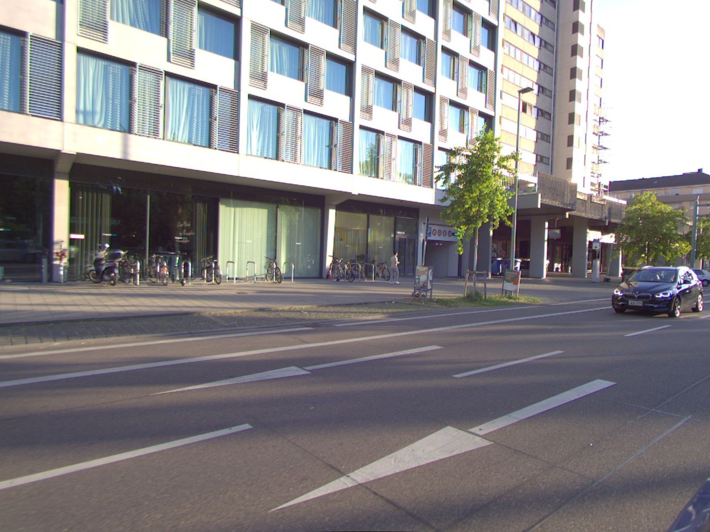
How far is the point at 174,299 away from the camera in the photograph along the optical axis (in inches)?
505

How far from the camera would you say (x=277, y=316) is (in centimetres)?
1146

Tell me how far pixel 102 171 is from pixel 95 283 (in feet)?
13.7

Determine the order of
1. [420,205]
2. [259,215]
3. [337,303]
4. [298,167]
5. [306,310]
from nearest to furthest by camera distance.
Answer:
1. [306,310]
2. [337,303]
3. [298,167]
4. [420,205]
5. [259,215]

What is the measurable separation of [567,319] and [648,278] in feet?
15.8

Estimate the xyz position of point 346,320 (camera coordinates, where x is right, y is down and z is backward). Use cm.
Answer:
(-20, 137, -1141)

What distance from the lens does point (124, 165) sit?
654 inches

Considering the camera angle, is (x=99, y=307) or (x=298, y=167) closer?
(x=99, y=307)

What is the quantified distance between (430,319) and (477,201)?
19.4 feet

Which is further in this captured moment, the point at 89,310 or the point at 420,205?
the point at 420,205

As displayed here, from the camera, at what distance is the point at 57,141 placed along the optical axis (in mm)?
13952

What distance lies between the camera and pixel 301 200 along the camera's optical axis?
22.0 m

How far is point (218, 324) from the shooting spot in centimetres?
1019

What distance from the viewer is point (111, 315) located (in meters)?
10.2

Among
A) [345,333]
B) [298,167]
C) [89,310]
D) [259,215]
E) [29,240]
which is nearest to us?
[345,333]

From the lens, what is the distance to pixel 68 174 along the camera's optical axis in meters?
15.8

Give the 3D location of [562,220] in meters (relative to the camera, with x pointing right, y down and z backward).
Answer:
(18.93, -4.06, -39.66)

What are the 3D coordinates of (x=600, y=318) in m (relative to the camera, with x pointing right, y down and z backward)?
(7.00, 1.43, -12.34)

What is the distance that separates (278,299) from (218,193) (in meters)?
7.69

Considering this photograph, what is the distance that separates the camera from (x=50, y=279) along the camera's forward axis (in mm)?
15890

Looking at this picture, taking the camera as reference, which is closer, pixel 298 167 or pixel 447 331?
pixel 447 331

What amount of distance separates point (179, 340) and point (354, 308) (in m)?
6.11

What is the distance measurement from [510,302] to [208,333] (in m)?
11.9
